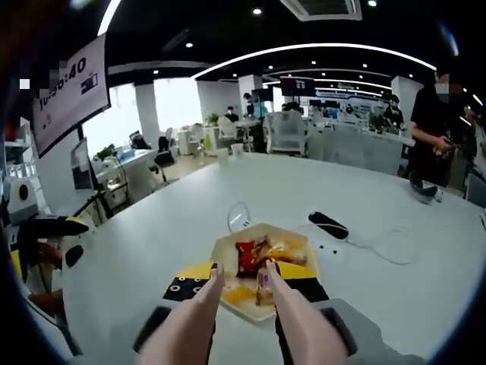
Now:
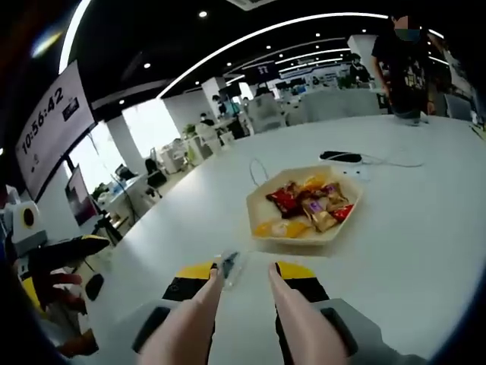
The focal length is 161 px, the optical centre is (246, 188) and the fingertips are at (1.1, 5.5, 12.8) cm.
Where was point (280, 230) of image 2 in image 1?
[226, 290]
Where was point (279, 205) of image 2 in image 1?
[240, 262]
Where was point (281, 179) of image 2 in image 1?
[257, 231]
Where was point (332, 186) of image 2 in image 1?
[298, 262]
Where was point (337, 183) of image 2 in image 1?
[304, 261]
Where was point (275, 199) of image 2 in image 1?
[240, 252]
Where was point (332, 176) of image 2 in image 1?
[305, 250]
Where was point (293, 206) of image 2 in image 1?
[249, 270]
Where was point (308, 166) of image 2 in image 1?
[286, 229]
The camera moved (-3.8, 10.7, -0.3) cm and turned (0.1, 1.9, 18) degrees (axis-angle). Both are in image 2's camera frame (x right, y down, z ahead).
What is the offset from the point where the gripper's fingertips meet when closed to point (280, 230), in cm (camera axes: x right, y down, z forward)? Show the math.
Same point in image 1: (226, 290)
Lens distortion: too large to triangulate
Estimated depth ≈ 22.4 cm
Right of the camera ≈ 5.0 cm
Down from the camera ≈ 6.1 cm
From the fingertips = (right, down, depth) - fingertips = (5.0, 6.1, 22.4) - (1.1, 5.5, 12.8) = (3.9, 0.6, 9.6) cm
Between the fingers? no
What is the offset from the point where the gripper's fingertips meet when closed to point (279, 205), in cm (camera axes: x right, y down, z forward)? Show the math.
Same point in image 1: (240, 262)
Lens distortion: too large to triangulate
Estimated depth ≈ 28.7 cm
Right of the camera ≈ 6.1 cm
Down from the camera ≈ 3.1 cm
From the fingertips = (right, down, depth) - fingertips = (6.1, 3.1, 28.7) - (1.1, 5.5, 12.8) = (5.0, -2.4, 15.9) cm
Between the fingers? no
